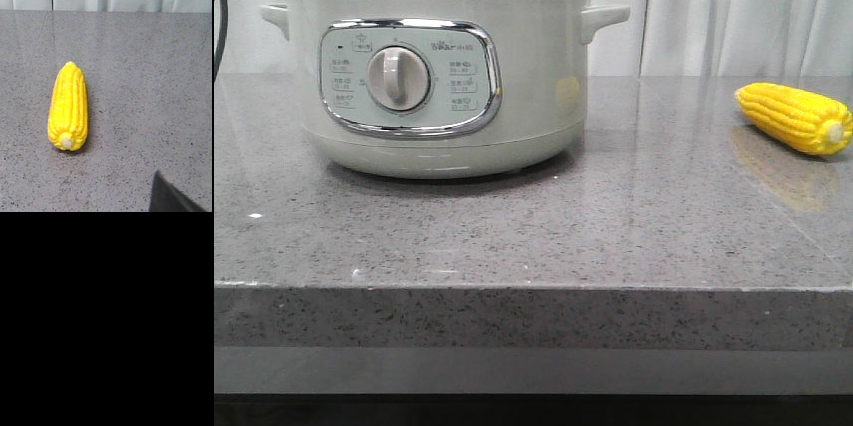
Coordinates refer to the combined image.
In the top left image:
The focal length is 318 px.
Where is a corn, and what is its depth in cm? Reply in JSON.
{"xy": [69, 106], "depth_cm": 39.1}
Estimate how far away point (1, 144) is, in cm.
41.0
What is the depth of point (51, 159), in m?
0.39
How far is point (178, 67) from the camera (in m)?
0.54
